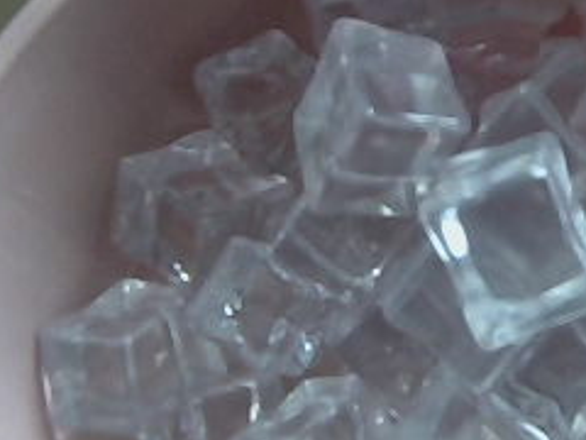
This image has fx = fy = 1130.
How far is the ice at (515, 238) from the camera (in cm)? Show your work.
Actual size ≈ 2.9 cm
Edge pixels: (475, 149), (553, 323)
Apparent size = √((553 - 475)² + (323 - 149)²) = 191 px
Depth = focal length · actual size / apparent size = 1130 · 2.9 / 191 = 17.2 cm
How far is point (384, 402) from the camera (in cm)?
20.5
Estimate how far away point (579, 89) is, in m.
0.192
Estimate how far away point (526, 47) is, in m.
0.191
